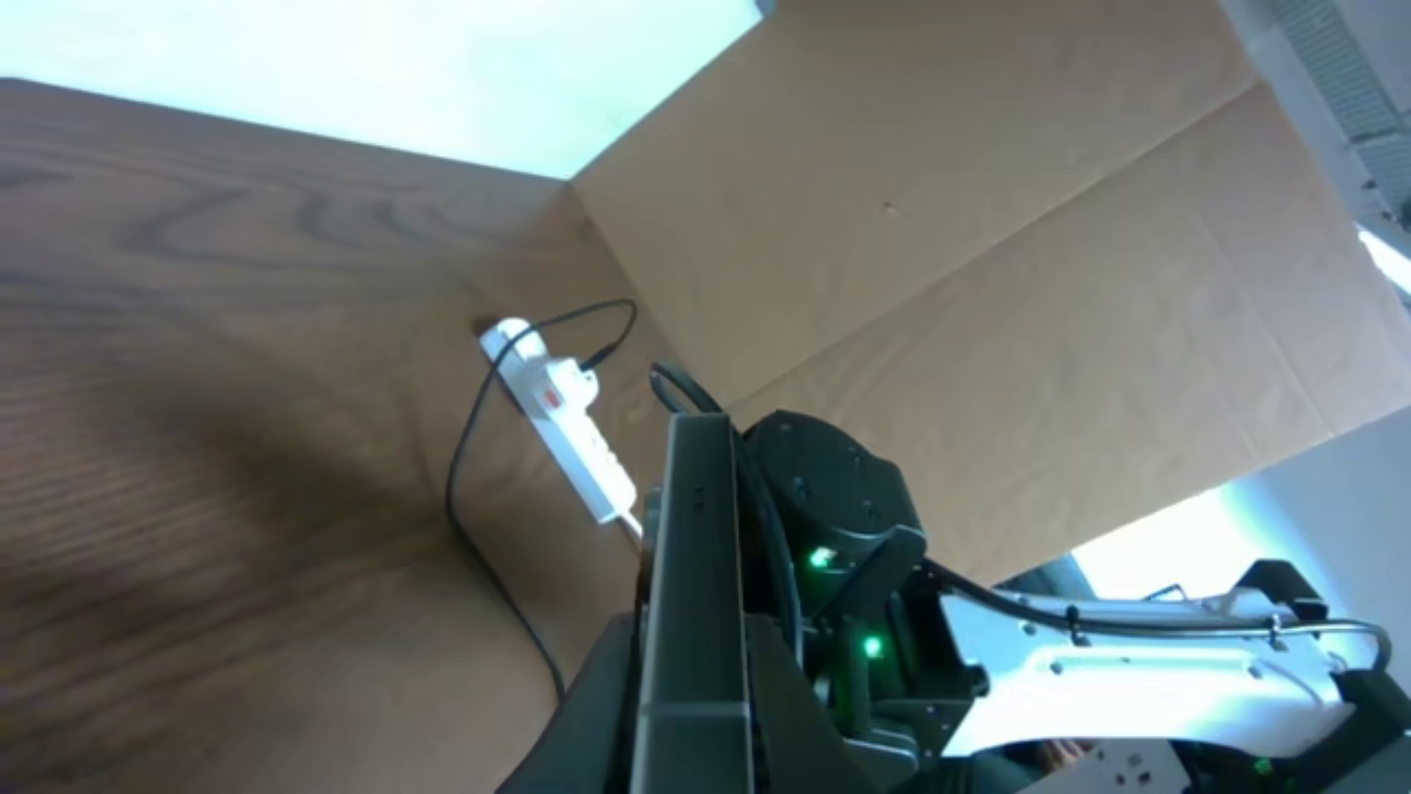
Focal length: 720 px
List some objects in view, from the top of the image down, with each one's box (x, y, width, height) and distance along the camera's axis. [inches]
1. brown cardboard sheet: [575, 0, 679, 401], 37.1 in
2. brown cardboard sheet: [0, 82, 635, 710], 16.7 in
3. brown cardboard sheet: [734, 88, 677, 492], 33.5 in
4. white power strip: [481, 318, 156, 209], 25.1 in

